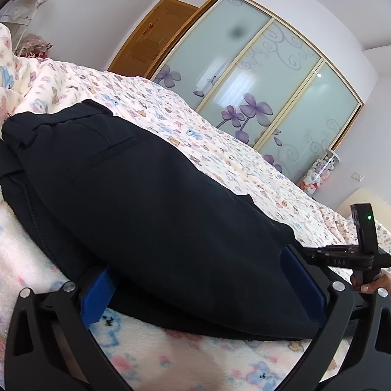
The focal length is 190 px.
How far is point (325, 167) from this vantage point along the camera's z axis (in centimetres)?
183.0

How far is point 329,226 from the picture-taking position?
0.983m

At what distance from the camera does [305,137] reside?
1.998 meters

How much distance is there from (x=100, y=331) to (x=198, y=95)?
2292 mm

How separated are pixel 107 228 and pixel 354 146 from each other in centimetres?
263.7

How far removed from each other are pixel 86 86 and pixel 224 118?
78.04 inches

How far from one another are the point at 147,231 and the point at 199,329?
7.2 cm

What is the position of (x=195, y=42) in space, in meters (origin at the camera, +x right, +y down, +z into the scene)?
(-0.024, -1.861, 1.675)

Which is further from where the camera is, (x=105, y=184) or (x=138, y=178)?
(x=138, y=178)

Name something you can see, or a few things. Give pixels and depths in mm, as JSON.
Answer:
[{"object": "dark navy woven pants", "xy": [151, 210], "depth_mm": 128}]

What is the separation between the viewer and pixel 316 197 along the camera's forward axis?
1.924 meters

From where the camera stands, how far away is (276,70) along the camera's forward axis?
170.8cm

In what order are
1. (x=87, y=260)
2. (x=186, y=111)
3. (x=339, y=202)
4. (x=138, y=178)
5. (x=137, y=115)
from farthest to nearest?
(x=339, y=202)
(x=186, y=111)
(x=137, y=115)
(x=138, y=178)
(x=87, y=260)

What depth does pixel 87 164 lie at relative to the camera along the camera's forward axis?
11.9 centimetres

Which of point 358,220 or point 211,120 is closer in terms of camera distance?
point 358,220

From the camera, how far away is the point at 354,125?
67.65 inches

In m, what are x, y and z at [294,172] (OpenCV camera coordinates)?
(1.315, -0.318, 2.199)

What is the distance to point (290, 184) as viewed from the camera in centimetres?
116.9
